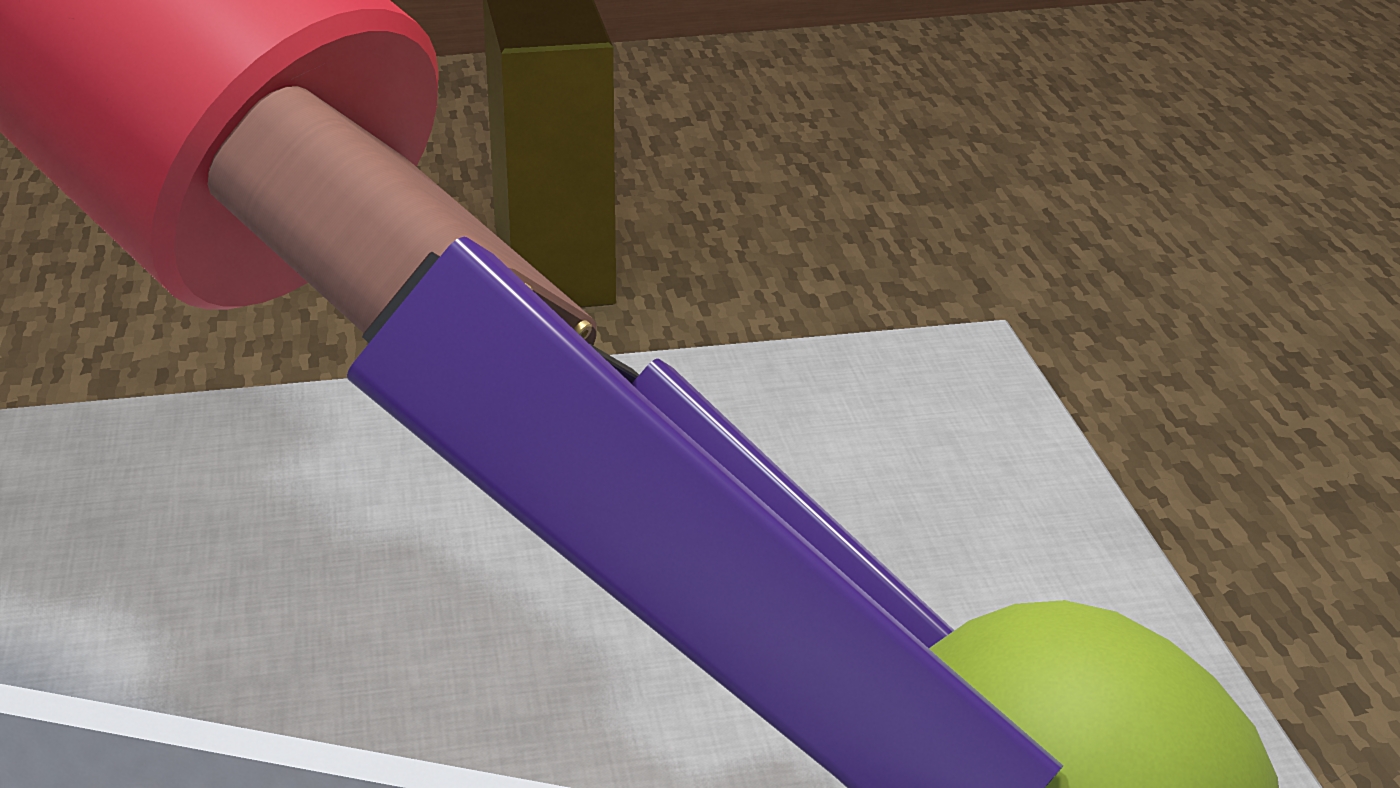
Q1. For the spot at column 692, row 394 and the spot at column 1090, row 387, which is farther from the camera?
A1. spot at column 1090, row 387

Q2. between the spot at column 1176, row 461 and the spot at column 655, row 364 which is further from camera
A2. spot at column 1176, row 461

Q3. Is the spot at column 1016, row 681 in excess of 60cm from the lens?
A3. No.

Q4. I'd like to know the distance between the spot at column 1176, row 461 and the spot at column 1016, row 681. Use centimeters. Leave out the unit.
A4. 163.0

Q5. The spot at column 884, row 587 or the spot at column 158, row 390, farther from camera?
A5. spot at column 158, row 390

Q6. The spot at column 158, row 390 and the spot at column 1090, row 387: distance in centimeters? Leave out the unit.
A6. 103.0

